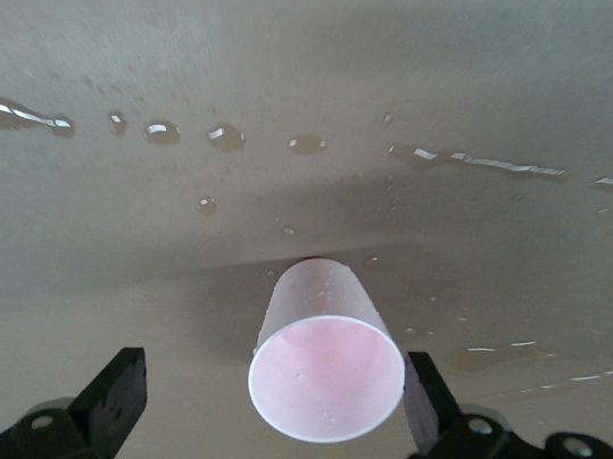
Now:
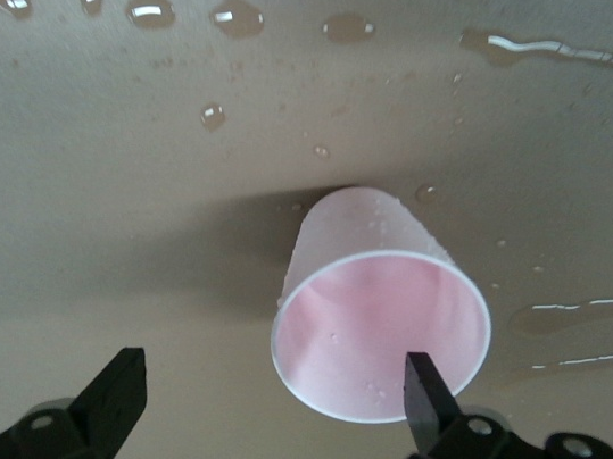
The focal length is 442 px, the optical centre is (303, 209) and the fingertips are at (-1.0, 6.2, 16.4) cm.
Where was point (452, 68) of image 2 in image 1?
[385, 171]
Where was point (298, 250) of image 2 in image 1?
[271, 309]
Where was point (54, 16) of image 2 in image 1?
[89, 135]
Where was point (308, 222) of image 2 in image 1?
[279, 287]
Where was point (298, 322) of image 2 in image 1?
[268, 364]
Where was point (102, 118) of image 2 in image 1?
[122, 207]
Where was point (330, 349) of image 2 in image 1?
[295, 385]
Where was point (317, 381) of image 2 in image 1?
[284, 408]
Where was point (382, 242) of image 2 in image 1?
[325, 309]
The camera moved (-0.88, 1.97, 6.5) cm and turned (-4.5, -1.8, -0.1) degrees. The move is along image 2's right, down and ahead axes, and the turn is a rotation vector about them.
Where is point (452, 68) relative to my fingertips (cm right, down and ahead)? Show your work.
Match in image 1: (385, 171)
Lens distortion: small
With the camera's turn undone = (385, 171) rotated by (4.5, 1.8, 0.1) degrees = (400, 136)
Disparity in y = 136 − 68 = 68 px
Pixels from centre = 136 − 209 = -73 px
Depth = (focal length × move down − pixels from centre × move ahead) ÷ disparity = (442 × 1.97 − (-73) × 6.5) ÷ 68 = (870.74 − (-474.5)) ÷ 68 = 1345.24 ÷ 68 = 19.8 cm
Right of the camera = (x − centre x) × depth ÷ focal length = (452 − 303) × 19.8 ÷ 442 = 6.7 cm
Down from the camera = (y − centre y) × depth ÷ focal length = (68 − 209) × 19.8 ÷ 442 = -6.3 cm
Offset = (right, down, depth) − fingertips = (6.7, -6.3, 19.8) − (-1.0, 6.2, 16.4) = (7.7, -12.5, 3.4) cm
Between the fingers? no
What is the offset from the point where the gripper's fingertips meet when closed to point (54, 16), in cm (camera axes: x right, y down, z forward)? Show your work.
Match in image 1: (89, 135)
Lens distortion: small
With the camera's turn undone = (89, 135) rotated by (4.5, 1.8, 0.1) degrees = (103, 100)
Disparity in y = 100 − 16 = 84 px
Pixels from centre = 100 − 209 = -109 px
Depth = (focal length × move down − pixels from centre × move ahead) ÷ disparity = (442 × 1.97 − (-109) × 6.5) ÷ 84 = (870.74 − (-708.5)) ÷ 84 = 1579.24 ÷ 84 = 18.8 cm
Right of the camera ≈ -10.8 cm
Down from the camera ≈ -8.3 cm
Offset = (right, down, depth) − fingertips = (-10.8, -8.3, 18.8) − (-1.0, 6.2, 16.4) = (-9.8, -14.5, 2.4) cm
Between the fingers? no
